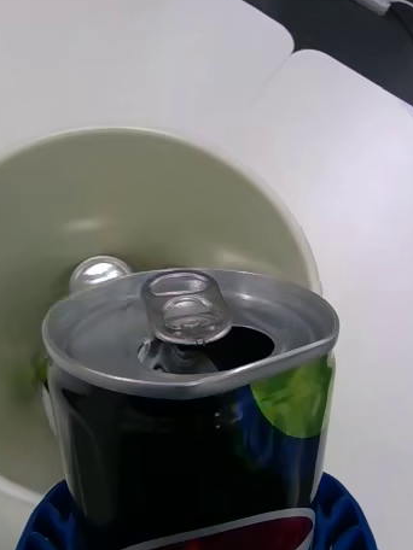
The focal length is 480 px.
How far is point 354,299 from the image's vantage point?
508 millimetres

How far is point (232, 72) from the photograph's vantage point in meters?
0.62

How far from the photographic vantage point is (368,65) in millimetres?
1863

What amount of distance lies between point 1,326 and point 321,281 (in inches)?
12.82

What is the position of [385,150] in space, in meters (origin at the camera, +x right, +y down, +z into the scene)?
(0.221, -0.153, 0.602)

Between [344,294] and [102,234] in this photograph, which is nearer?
[102,234]

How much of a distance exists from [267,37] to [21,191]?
496 millimetres

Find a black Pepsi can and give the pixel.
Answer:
(192, 440)

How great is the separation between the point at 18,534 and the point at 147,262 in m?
0.25

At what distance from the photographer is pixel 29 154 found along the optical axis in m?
0.27

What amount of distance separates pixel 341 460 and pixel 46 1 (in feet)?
2.13

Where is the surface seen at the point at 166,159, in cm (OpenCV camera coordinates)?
(-2.4, -6.8, 29.0)

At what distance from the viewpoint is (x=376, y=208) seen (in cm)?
56.3

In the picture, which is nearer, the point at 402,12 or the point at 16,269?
the point at 16,269

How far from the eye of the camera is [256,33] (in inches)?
25.94

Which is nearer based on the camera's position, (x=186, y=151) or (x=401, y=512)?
(x=186, y=151)

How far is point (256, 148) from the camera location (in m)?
0.58

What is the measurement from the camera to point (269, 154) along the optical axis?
1.888 feet
